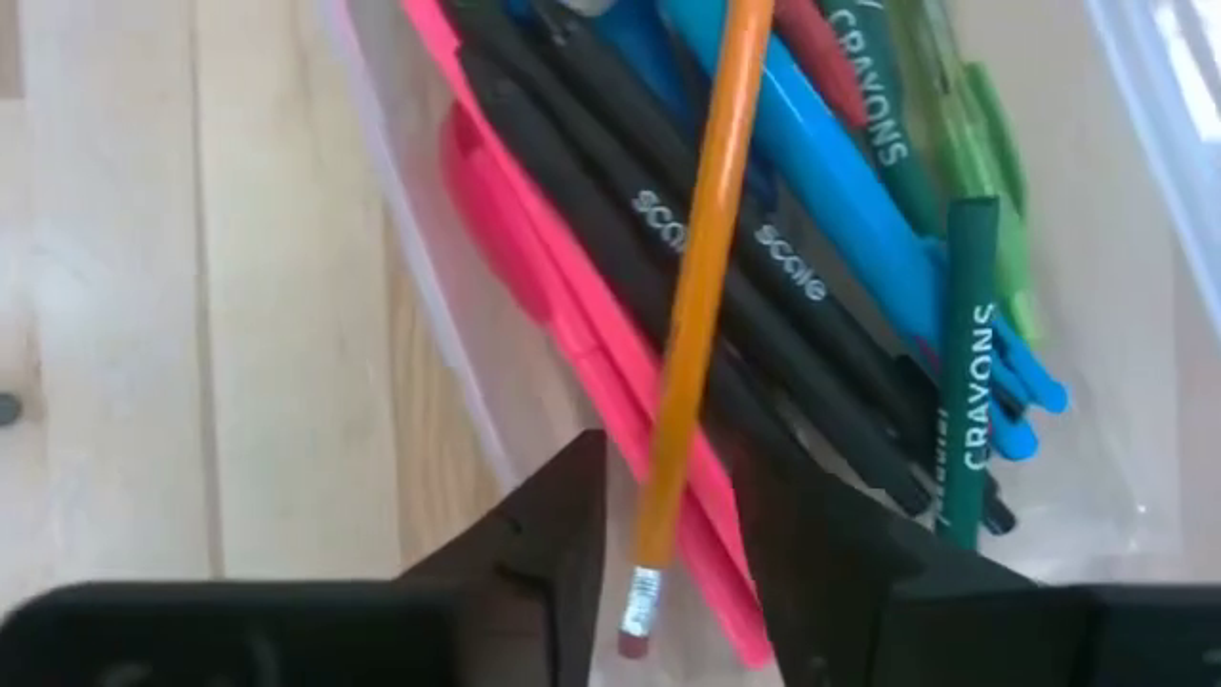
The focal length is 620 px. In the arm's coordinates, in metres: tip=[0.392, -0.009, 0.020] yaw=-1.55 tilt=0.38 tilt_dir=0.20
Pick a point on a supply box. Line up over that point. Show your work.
Supply box: pixel (413, 228)
Spot straight below the gripper: (674, 454)
Gap right in the picture: about -0.060 m
Gap up in the picture: about 0.047 m
Picture right, in the arm's axes = (cos(yaw), sin(yaw)) = (cos(-1.55), sin(-1.55)) = (0.021, -1.000)
Picture up, in the arm's axes = (-sin(yaw), cos(yaw)) = (1.000, 0.021)
Move = gap right * picture right + gap up * picture up = -0.060 * (0.021, -1.000) + 0.047 * (1.000, 0.021) = (0.046, 0.061) m
Target = tip + move = (0.392, -0.009) + (0.046, 0.061) = (0.438, 0.052) m
Length of the move = sqrt(0.046^2 + 0.061^2) = 0.076 m
Lined up already (within 0.02 m)? 0.076 >= 0.02, so no
